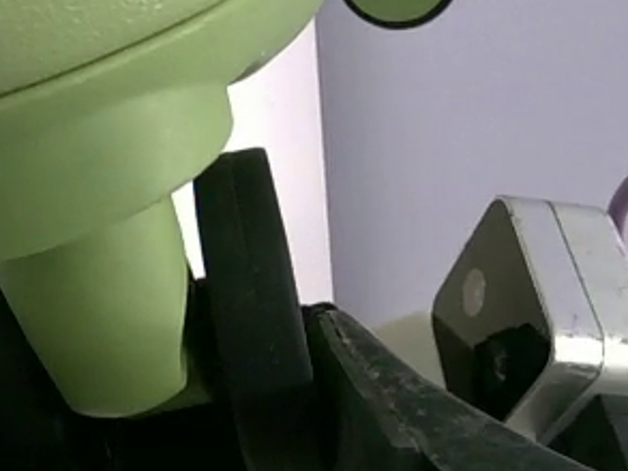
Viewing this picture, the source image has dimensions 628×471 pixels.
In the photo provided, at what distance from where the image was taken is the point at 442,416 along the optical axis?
0.095 metres

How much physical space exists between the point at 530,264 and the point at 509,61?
2.123 ft

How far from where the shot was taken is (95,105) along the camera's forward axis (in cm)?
8.5

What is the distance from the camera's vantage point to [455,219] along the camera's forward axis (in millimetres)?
807

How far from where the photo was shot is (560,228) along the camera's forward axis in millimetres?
171

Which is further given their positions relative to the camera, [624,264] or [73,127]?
[624,264]

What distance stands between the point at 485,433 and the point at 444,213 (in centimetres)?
72.6

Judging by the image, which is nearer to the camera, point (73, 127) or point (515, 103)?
point (73, 127)

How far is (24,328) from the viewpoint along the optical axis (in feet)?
0.368

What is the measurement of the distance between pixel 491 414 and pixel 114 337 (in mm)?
84

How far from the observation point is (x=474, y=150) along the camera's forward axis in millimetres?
794

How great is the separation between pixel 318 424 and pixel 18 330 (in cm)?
4.5

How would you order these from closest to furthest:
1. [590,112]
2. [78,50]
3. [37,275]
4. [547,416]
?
[78,50] → [37,275] → [547,416] → [590,112]

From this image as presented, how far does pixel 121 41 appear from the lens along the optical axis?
81 millimetres

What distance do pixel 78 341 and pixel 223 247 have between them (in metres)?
0.026

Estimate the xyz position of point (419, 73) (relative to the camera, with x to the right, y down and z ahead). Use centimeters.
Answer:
(9.5, -15.1, 80.1)

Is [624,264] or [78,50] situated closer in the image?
[78,50]

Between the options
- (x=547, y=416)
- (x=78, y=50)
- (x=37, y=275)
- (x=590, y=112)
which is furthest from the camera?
(x=590, y=112)

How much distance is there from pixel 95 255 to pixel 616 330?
9.7 centimetres

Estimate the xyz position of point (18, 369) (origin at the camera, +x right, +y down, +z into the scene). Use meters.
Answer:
(-0.042, 0.019, 0.115)

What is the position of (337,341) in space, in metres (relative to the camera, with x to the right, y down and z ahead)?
(0.003, 0.015, 0.124)

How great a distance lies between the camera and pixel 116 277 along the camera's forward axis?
105 millimetres

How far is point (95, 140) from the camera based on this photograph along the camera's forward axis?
8.8cm
